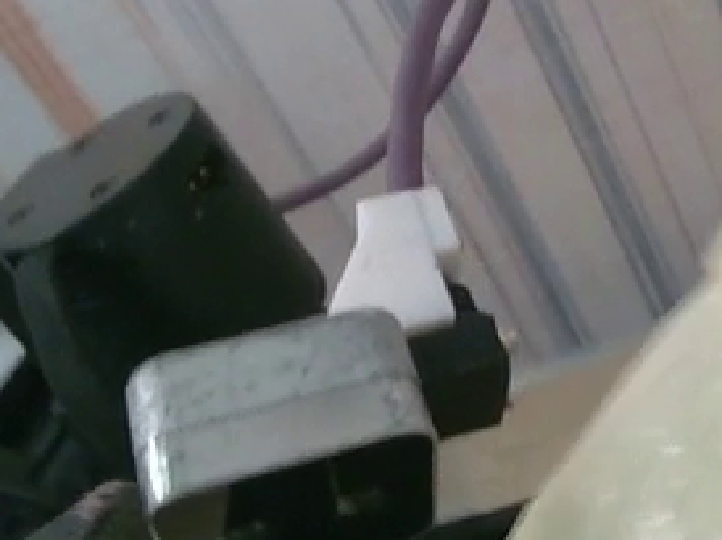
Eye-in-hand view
Q: Need depth of the surface at column 201, row 301 from the camera.
A: 9.5 inches.
Q: How far into the scene is the surface at column 480, row 488, counting from the camera?
A: 25.5 inches.
Q: Which is farther away in this picture, the surface at column 354, row 69 or the surface at column 625, row 325?
A: The surface at column 625, row 325.
Q: Estimate depth: the surface at column 588, row 9.
A: 24.3 inches.
